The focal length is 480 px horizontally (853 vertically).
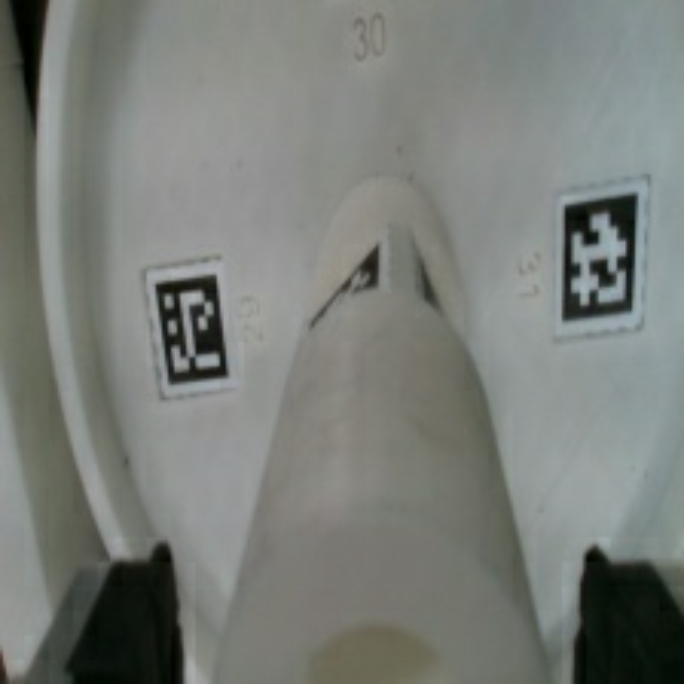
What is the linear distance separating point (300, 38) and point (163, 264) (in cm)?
6.0

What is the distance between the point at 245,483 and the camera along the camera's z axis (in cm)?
16.9

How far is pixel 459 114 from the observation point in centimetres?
13.8

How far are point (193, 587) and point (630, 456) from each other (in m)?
0.151

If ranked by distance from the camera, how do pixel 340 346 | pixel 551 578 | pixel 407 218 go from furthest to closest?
pixel 551 578
pixel 407 218
pixel 340 346

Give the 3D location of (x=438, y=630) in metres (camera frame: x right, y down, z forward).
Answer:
(0.010, 0.018, 0.054)

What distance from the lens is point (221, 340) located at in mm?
159

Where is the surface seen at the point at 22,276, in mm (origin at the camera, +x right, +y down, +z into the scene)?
(-96, -10, 143)

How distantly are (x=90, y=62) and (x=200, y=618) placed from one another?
112 millimetres

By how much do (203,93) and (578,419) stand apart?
0.421 feet

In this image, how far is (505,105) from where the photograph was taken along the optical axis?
0.136 metres

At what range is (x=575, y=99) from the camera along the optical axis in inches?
5.29

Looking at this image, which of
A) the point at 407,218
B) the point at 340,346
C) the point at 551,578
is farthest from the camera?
the point at 551,578

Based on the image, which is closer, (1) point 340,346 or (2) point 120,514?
(1) point 340,346

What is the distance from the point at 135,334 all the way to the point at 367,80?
0.089 meters

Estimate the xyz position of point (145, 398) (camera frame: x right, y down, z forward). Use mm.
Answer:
(-69, 12, 165)

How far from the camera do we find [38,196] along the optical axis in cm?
14.0

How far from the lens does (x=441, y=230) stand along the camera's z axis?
144 millimetres

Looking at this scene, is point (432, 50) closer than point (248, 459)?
Yes

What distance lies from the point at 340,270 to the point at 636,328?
0.093 m

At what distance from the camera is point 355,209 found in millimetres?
137

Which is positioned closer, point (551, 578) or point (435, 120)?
point (435, 120)

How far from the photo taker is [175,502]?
172 mm
